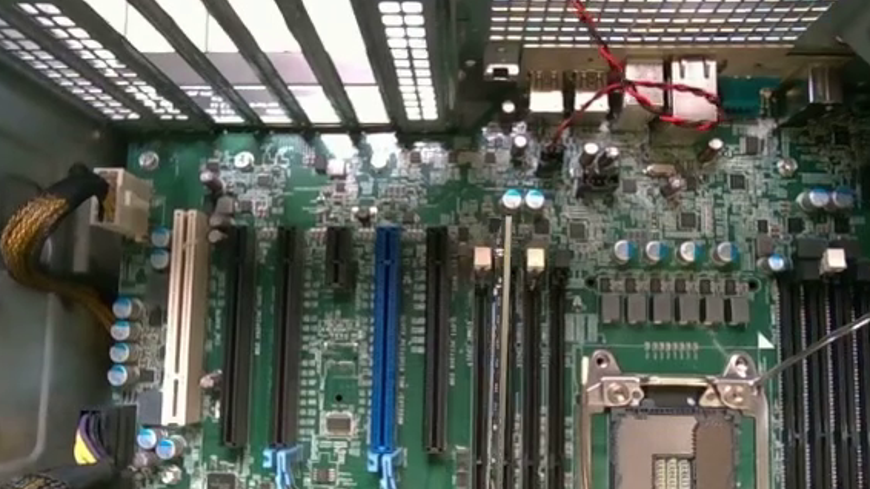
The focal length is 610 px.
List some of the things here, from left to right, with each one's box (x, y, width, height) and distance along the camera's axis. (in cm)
multicolored cable bundle: [0, 165, 114, 164]; 18.8 cm
multicolored cable bundle: [74, 412, 35, 52]; 21.5 cm
white expansion slot: [161, 209, 48, 217]; 24.1 cm
black memory slot: [220, 226, 37, 223]; 24.8 cm
black memory slot: [271, 228, 33, 218]; 24.6 cm
black expansion slot: [324, 226, 31, 66]; 24.8 cm
black memory slot: [423, 228, 29, 227]; 24.7 cm

